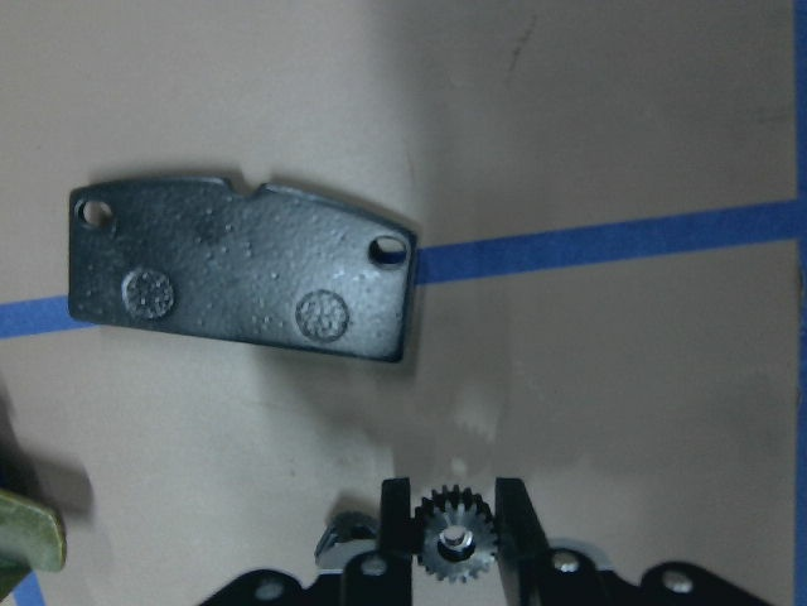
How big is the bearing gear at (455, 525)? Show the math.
Real size ≈ 2.2 cm
Opposite edges: (453, 489), (460, 580)
Size in the image = sqrt((460 - 453)^2 + (580 - 489)^2) = 91 px
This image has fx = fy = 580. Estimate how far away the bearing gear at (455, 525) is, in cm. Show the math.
Distance from the camera = focal length * real size / size in the image = 580 * 2.2 / 91 = 14.0 cm
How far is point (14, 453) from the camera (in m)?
0.176
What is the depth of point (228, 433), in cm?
17.2
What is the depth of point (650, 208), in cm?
15.2
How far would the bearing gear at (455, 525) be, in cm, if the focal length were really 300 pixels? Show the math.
Distance from the camera = focal length * real size / size in the image = 300 * 2.2 / 91 = 7.3 cm
